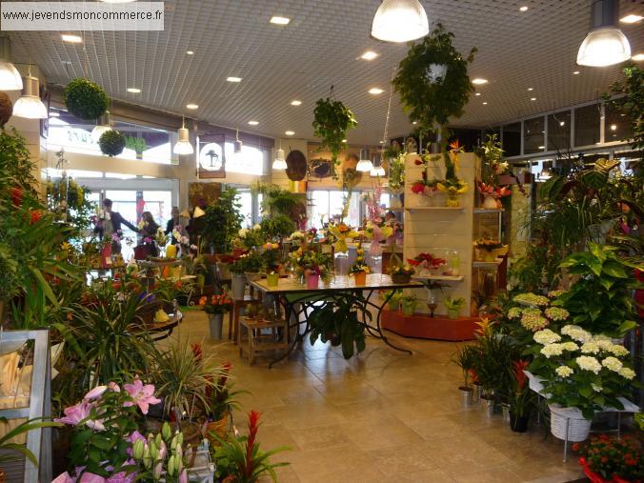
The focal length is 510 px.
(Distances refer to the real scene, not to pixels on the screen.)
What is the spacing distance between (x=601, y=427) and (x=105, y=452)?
10.8 ft

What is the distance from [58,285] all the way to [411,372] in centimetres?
333

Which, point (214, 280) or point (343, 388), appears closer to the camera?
point (343, 388)

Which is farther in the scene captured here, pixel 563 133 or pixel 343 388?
pixel 563 133

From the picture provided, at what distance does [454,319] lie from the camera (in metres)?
6.17

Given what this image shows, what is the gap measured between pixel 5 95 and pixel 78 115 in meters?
0.75

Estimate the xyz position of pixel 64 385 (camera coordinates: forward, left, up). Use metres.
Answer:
(2.52, 1.26, -0.71)

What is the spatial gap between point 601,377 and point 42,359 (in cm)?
296

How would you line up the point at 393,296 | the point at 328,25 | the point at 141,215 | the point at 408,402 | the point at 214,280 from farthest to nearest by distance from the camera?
the point at 141,215
the point at 214,280
the point at 393,296
the point at 328,25
the point at 408,402

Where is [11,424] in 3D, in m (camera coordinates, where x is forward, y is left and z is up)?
(1.75, 1.05, -0.62)

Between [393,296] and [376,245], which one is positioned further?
[393,296]

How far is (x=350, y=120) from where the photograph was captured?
640 cm

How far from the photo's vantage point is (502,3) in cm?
480

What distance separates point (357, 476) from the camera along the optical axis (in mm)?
3063

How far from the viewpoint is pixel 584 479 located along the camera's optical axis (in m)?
2.98

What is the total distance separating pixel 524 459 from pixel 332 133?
4264 mm

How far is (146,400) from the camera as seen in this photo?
1.96 metres

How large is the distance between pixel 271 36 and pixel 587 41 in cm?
324

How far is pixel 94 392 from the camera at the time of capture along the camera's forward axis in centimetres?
180

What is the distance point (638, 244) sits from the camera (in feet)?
11.2

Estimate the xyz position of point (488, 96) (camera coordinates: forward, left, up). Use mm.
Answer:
(8768, -2831, 2466)

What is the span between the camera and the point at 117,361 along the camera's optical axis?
265 cm

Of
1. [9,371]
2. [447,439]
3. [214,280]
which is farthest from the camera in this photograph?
[214,280]
